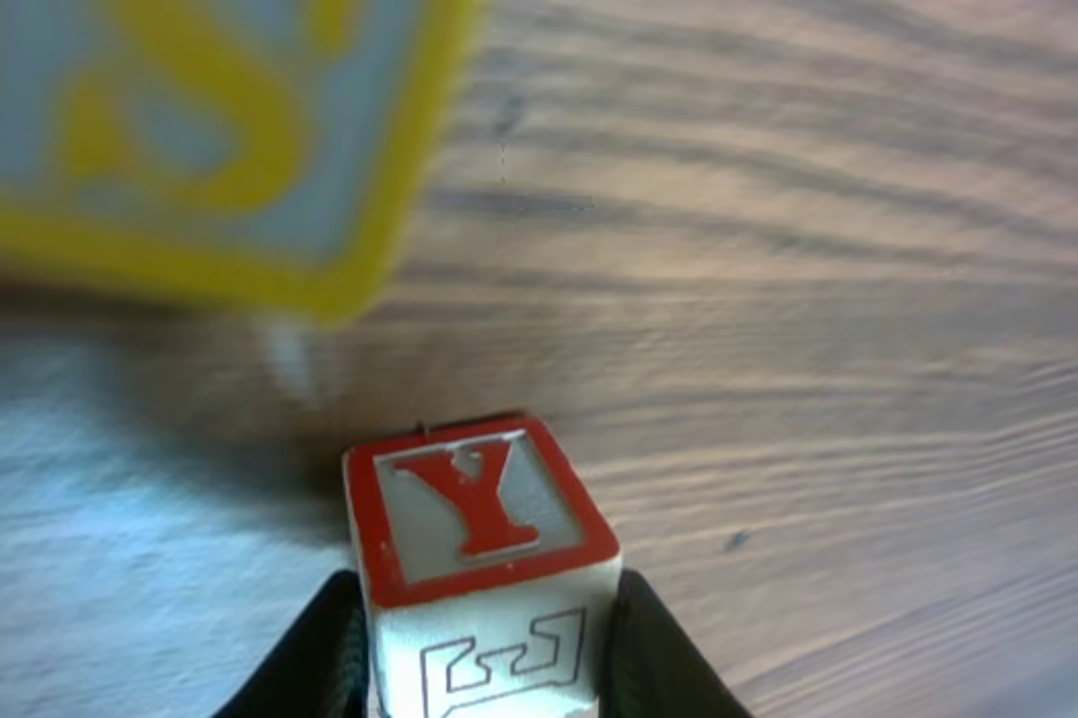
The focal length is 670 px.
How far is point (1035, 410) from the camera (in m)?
0.169
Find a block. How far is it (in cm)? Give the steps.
Pixel: (484, 537)
Opposite edges: (367, 599), (619, 558)
Size in the image = √((619 - 367)² + (599 - 558)²) = 255 px
True size ≈ 3.1 cm
Distance = focal length × true size / size in the image = 670 × 3.1 / 255 = 8.1 cm
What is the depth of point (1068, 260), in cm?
13.9
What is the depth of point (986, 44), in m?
0.100
